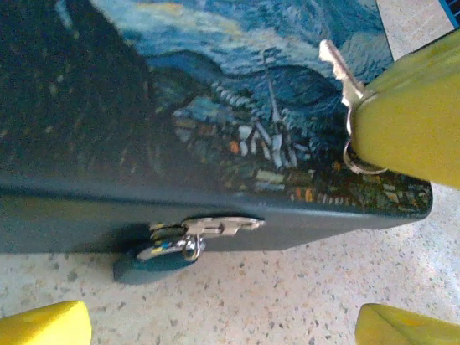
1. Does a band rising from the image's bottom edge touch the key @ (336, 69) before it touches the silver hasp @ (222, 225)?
no
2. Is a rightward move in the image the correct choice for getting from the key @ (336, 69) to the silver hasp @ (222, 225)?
no
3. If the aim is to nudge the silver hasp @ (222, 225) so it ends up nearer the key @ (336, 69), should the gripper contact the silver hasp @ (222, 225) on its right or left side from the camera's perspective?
left
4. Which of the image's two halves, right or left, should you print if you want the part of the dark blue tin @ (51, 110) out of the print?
right
